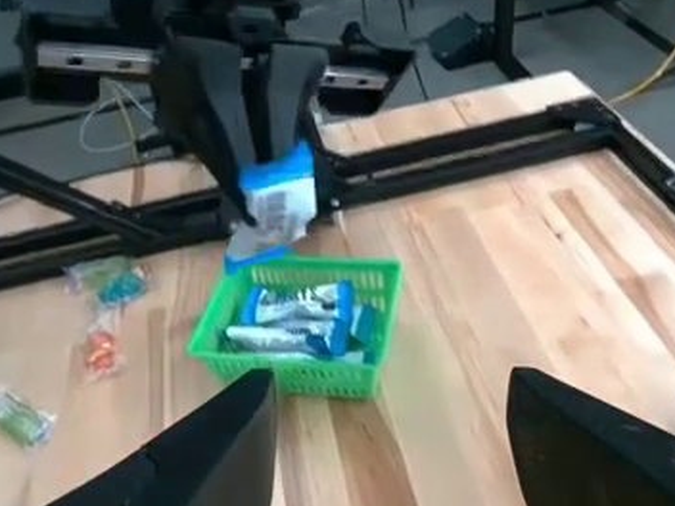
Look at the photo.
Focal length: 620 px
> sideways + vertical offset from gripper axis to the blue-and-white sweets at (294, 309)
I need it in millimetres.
The sideways and vertical offset from the gripper's axis to the blue-and-white sweets at (294, 309) is 49 mm to the left and 135 mm down.
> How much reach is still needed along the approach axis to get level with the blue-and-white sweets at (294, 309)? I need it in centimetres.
Moving straight along its axis, the tool tip reaches the level of the blue-and-white sweets at (294, 309) after 36.2 cm.
